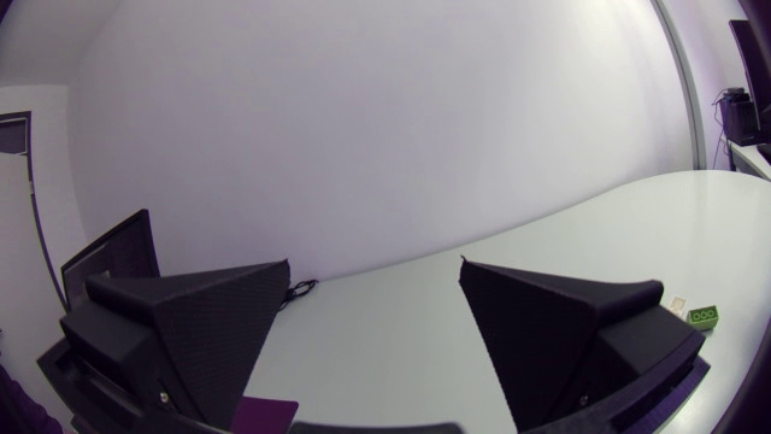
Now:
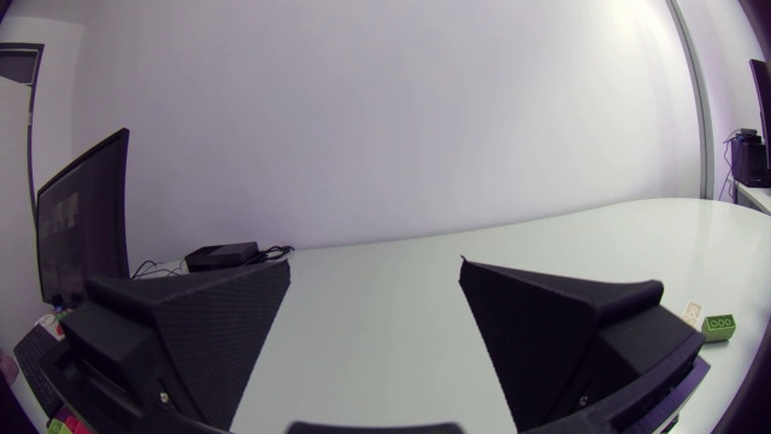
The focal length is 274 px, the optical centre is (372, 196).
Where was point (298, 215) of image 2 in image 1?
[316, 248]
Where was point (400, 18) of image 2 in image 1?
[382, 46]
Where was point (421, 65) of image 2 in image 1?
[409, 91]
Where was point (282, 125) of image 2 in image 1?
[287, 168]
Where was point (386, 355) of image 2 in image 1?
[417, 371]
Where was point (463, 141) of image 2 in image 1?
[459, 158]
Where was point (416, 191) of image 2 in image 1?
[422, 210]
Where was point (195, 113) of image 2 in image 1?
[200, 166]
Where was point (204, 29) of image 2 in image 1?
[191, 81]
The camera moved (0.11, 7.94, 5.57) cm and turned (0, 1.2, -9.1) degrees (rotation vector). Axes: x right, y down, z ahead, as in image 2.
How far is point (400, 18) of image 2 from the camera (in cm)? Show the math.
Match in image 1: (382, 46)
Lens distortion: too large to triangulate
Estimated depth ≈ 66.1 cm
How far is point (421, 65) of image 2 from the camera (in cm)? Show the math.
Match in image 1: (409, 91)
Lens distortion: too large to triangulate
Estimated depth ≈ 68.5 cm
